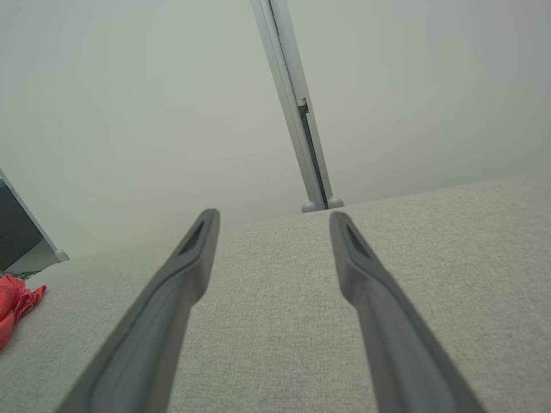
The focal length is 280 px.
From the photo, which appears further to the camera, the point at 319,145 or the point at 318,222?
the point at 319,145

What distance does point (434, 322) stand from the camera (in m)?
0.208

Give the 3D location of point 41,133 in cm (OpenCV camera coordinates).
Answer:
(-68.4, -21.4, 79.9)

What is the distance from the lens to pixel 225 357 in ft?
0.780

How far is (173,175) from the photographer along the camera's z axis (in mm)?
780

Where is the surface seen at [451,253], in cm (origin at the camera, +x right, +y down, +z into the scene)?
(17.1, 4.5, 26.6)

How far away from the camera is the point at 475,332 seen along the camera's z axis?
0.632 ft

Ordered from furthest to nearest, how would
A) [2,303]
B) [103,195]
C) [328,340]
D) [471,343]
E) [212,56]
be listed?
[103,195]
[212,56]
[2,303]
[328,340]
[471,343]

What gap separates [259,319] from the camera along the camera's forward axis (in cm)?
26.2

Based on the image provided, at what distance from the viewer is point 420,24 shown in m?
0.508

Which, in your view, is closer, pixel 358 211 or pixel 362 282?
pixel 362 282

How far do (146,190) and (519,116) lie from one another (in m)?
0.928

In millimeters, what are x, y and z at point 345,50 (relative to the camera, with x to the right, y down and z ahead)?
(141, -315, 555)

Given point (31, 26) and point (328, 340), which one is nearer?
point (328, 340)

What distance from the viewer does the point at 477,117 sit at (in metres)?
0.563

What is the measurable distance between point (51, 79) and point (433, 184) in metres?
0.998

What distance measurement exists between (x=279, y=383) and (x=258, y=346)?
39 mm

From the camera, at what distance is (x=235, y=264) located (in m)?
0.358

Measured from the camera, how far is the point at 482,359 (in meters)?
0.177

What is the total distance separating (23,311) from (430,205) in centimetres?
60.5

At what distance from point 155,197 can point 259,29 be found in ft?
1.750

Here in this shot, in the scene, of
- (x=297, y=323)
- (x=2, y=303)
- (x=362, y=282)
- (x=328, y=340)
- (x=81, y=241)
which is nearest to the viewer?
(x=362, y=282)

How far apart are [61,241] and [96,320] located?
2.870ft
